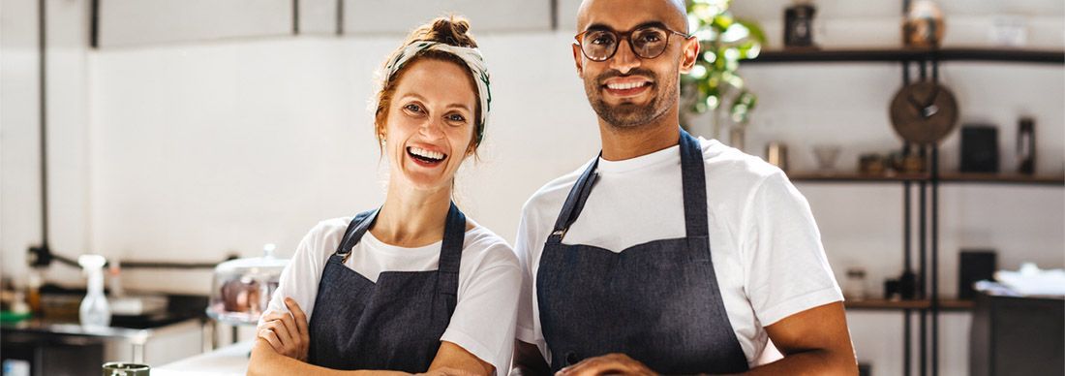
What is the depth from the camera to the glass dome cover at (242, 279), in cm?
297.5
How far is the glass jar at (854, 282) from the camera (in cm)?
513.7
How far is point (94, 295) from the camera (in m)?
4.543
